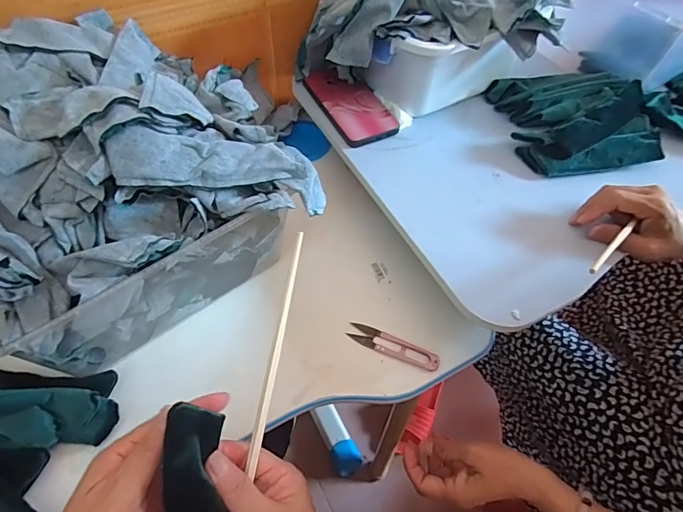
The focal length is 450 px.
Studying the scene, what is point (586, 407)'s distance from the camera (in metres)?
0.616

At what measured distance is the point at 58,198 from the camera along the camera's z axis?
0.395 m

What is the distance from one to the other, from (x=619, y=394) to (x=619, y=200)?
0.900 ft

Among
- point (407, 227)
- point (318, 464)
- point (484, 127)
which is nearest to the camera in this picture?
point (407, 227)

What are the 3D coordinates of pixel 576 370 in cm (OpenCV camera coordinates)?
(32.6, 15.8, 63.8)

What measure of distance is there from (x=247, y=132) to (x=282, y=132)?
0.260 m

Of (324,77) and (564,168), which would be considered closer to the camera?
(564,168)

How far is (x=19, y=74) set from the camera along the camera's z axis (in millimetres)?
402

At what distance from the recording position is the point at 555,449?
0.672 metres

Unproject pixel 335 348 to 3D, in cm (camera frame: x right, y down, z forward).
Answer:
(-0.6, 9.9, 49.1)

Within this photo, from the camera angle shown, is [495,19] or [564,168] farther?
[564,168]

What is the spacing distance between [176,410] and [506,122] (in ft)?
1.884

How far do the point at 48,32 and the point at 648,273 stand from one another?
93.8cm

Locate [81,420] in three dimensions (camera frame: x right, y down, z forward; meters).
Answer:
(-0.243, 0.152, 0.425)

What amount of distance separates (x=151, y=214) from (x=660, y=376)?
2.137ft

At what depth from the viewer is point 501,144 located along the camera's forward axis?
0.605 metres

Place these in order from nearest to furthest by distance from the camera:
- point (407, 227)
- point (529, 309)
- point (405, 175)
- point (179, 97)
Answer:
point (179, 97), point (529, 309), point (407, 227), point (405, 175)

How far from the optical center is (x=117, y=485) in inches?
10.88

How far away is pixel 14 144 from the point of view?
0.374 meters

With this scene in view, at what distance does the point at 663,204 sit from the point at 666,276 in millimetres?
365

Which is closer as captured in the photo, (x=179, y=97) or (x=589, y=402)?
(x=179, y=97)

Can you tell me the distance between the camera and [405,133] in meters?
0.597

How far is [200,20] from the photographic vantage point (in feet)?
1.856
